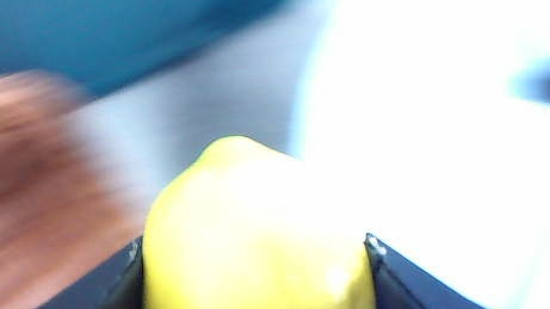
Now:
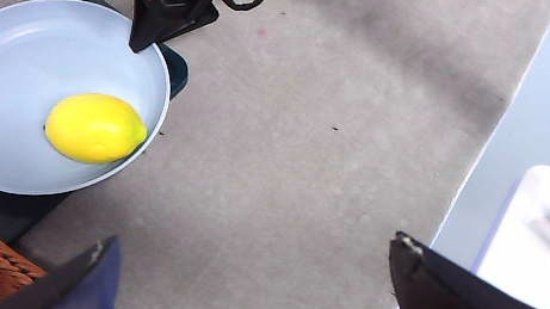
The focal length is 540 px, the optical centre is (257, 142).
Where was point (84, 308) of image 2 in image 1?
on the gripper
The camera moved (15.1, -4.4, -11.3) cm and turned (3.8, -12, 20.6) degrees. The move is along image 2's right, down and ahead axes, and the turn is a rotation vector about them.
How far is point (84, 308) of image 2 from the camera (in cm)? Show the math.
Match in image 1: it moves with the camera, so can't triangulate
Depth by eye ≈ 8.5 cm
